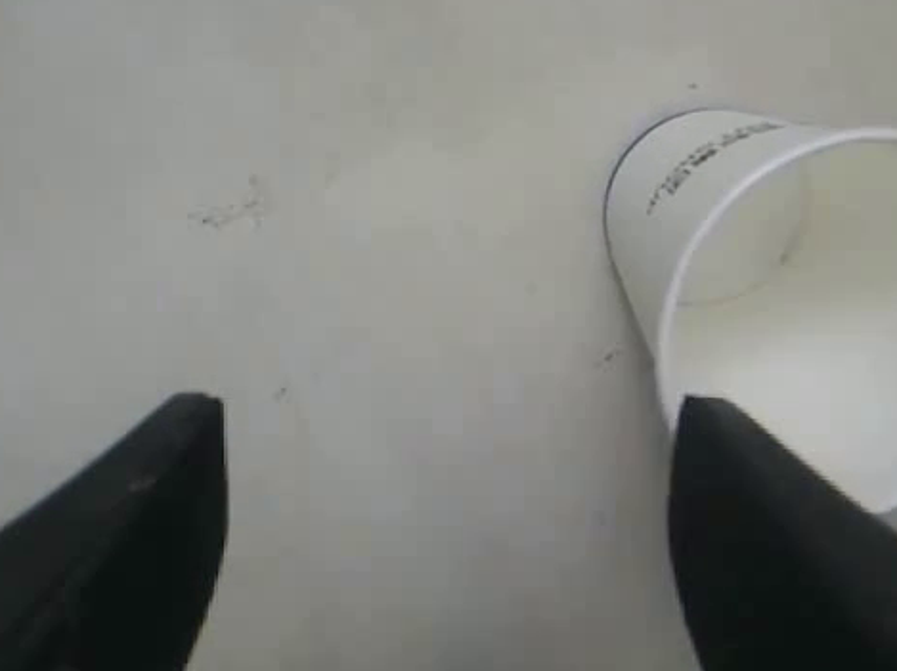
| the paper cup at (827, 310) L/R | Right. |
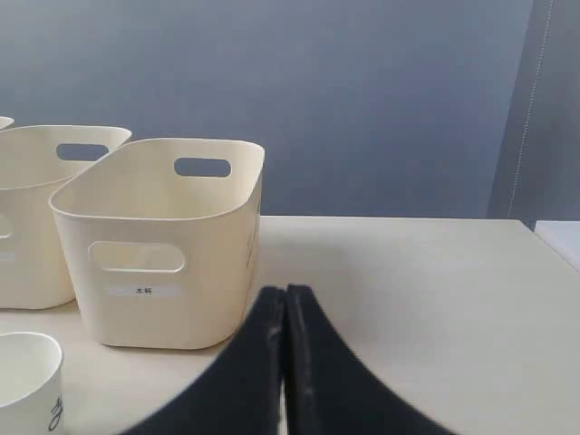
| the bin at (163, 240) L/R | Left. |
